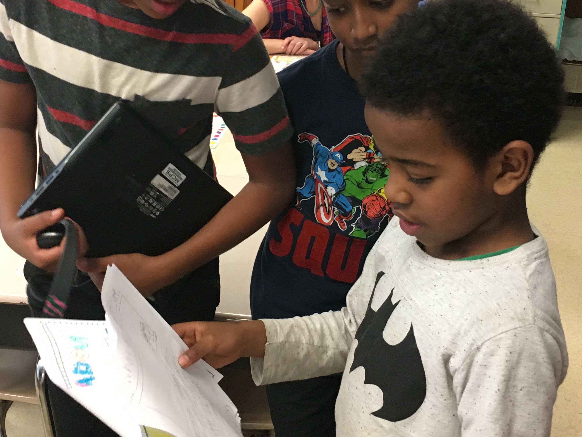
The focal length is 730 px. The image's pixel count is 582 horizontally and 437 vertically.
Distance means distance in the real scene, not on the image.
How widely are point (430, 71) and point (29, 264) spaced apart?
0.69 metres

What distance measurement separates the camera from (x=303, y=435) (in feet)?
3.83

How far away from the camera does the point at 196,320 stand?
3.70ft

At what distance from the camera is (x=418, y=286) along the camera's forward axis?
0.84 metres

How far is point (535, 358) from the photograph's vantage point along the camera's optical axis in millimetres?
716

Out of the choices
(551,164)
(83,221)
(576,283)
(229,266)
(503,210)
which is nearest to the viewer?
(503,210)

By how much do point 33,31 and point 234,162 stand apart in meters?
1.08

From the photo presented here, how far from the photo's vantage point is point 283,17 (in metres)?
2.52

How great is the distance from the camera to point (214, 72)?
0.93 m

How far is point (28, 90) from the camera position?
1015 mm

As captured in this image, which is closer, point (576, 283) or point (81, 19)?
point (81, 19)

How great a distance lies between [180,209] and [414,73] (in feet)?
1.35

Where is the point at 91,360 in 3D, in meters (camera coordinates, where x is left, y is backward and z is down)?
(0.20, -0.76, 0.15)

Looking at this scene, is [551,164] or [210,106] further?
[551,164]

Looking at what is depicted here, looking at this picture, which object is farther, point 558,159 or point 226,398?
point 558,159

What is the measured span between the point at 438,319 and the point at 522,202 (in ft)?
0.53

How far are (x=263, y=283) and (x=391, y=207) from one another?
10.3 inches

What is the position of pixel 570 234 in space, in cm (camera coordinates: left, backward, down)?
(-121, -316, 7)

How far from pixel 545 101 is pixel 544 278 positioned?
18 cm

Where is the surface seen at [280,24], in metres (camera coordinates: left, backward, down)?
(0.04, -2.54, -0.69)

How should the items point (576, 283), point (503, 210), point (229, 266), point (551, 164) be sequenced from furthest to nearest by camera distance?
point (551, 164)
point (576, 283)
point (229, 266)
point (503, 210)

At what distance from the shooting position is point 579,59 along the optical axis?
13.6ft

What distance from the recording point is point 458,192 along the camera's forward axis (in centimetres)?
76
